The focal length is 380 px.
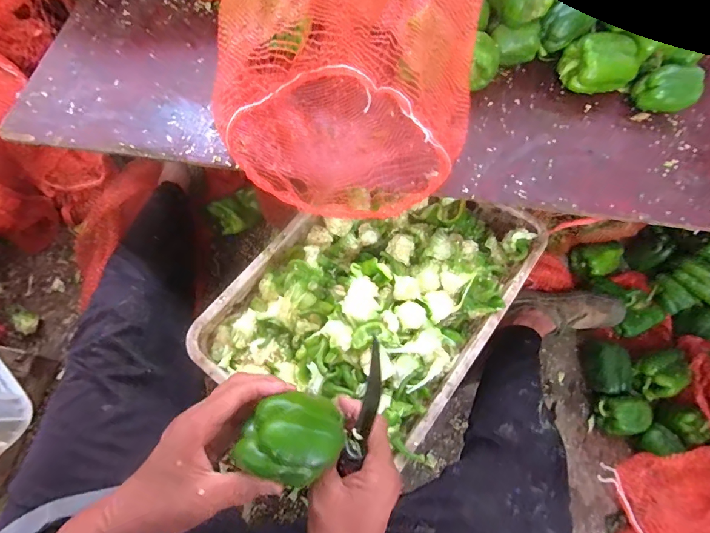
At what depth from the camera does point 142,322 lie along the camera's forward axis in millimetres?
554

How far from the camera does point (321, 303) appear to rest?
1.931 ft

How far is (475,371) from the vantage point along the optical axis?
0.803m

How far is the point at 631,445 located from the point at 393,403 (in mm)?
584

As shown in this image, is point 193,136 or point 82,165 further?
point 82,165

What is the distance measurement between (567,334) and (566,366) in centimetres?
7.1

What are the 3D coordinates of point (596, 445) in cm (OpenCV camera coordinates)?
(49.8, 37.0, 78.3)

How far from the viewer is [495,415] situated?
589 millimetres

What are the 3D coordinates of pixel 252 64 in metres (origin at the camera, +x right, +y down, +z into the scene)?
(-0.146, -0.288, 0.539)

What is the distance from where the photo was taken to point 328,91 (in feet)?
2.036

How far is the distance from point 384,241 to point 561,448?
16.29 inches

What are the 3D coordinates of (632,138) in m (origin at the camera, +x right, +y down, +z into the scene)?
(0.457, -0.211, 0.624)

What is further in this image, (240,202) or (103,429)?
(240,202)

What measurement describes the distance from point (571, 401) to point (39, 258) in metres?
1.256

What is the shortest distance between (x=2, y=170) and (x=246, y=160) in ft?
2.278

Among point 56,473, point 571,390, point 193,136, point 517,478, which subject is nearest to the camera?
point 56,473

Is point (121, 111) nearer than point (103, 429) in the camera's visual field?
No

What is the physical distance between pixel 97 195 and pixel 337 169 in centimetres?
61.4

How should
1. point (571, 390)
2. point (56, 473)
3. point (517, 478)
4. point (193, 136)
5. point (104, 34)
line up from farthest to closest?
point (571, 390), point (104, 34), point (193, 136), point (517, 478), point (56, 473)

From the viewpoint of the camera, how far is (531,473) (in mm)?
483

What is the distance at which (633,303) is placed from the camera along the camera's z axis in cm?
84.6

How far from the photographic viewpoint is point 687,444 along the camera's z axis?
0.739 m

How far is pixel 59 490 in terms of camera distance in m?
0.414
